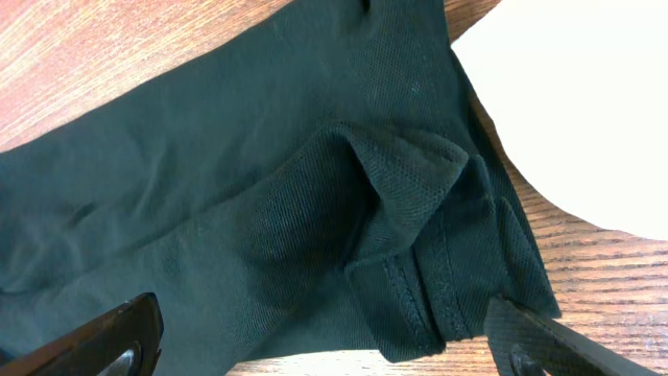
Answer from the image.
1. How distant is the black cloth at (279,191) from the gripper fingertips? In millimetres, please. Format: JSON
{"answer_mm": 48}
